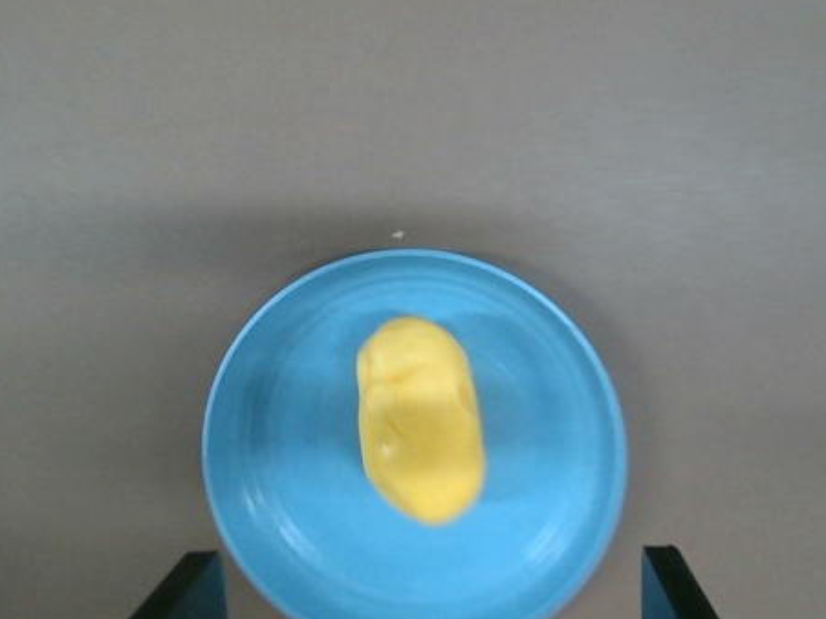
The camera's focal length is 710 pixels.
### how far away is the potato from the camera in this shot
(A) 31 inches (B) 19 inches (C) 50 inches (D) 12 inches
(D)

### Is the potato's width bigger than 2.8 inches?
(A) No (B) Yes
(A)

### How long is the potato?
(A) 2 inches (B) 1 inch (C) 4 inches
(C)

